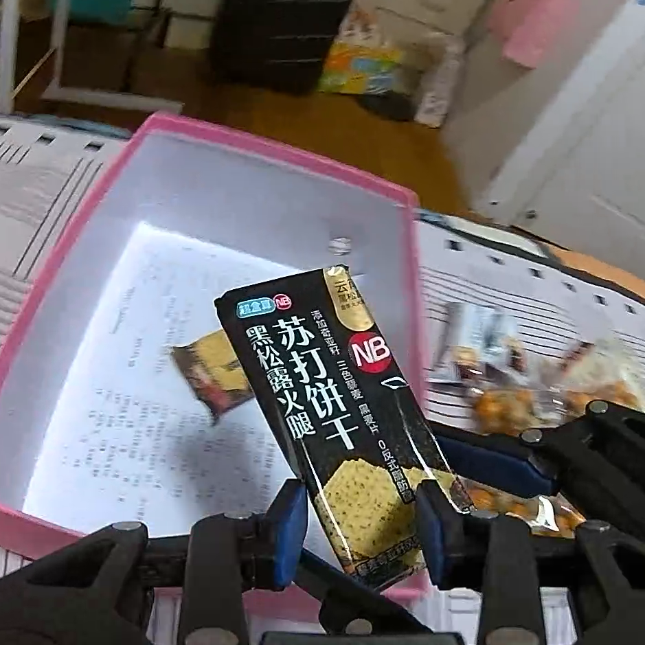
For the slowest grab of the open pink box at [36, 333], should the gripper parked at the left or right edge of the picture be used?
Right
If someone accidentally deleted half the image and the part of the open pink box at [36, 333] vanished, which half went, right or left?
Left
